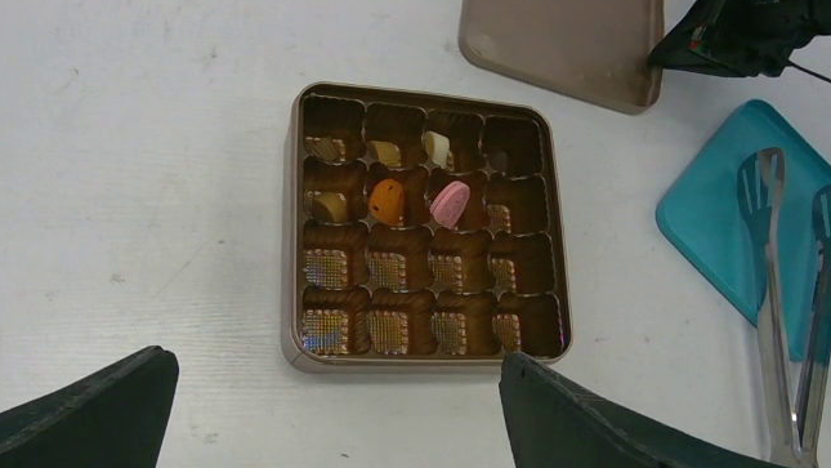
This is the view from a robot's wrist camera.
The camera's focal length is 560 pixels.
Compared with the square brown gridded tin @ (415, 295), the teal plate @ (700, 221) sits to the right in the photo.
Looking at the pink cookie, you'd find the gripper off to the left in this shot.
Looking at the image, the pink cookie is positioned relative to the square brown gridded tin @ (415, 295) in this vertical direction: up.
Toward the teal plate @ (700, 221), the square brown gridded tin @ (415, 295) must move in the image in this vertical direction: up.
